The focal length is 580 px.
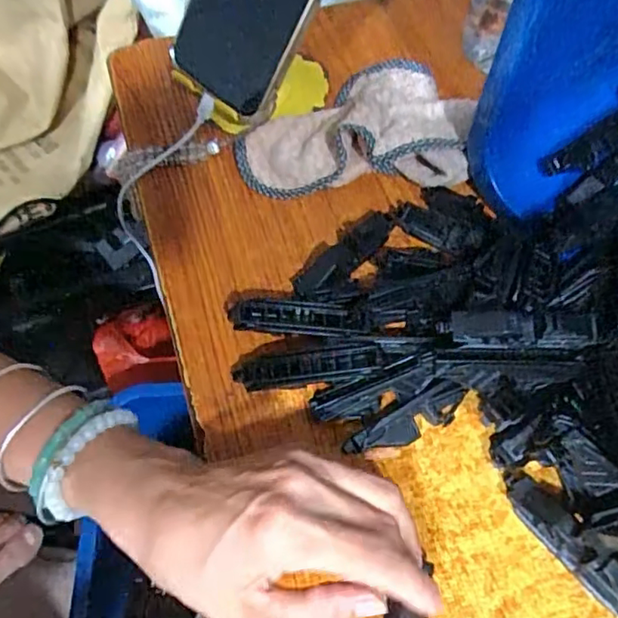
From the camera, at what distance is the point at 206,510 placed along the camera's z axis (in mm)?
236

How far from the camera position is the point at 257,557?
22.2 cm

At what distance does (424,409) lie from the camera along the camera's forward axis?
0.304 metres

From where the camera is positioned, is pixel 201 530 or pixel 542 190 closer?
pixel 201 530

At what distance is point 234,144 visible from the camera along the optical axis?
0.390 m

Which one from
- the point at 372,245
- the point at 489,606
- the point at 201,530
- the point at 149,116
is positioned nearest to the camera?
the point at 201,530

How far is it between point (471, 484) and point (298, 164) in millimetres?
222

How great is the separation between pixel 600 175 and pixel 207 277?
0.251 meters

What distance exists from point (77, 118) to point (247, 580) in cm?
71.2

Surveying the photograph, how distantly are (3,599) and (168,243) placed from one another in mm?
661

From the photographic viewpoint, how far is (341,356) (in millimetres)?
312

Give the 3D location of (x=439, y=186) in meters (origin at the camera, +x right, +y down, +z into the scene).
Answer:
(0.084, -0.079, 0.376)

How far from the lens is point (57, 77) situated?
0.830m

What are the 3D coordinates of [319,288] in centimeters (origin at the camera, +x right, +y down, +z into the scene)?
(0.6, -1.2, 33.9)

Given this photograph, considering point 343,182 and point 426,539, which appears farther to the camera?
point 343,182

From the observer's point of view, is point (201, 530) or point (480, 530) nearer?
point (201, 530)

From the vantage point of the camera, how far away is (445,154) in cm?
37.4

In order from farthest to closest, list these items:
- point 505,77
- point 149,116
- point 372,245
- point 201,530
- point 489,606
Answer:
point 149,116 > point 372,245 > point 505,77 > point 489,606 > point 201,530

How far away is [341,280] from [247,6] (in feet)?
0.945

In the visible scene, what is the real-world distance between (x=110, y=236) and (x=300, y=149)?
406 millimetres

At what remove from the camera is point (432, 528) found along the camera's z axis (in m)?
0.290

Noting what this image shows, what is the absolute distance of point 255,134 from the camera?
1.273 ft

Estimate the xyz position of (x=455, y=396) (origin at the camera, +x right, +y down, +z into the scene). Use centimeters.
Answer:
(7.7, 4.6, 30.8)
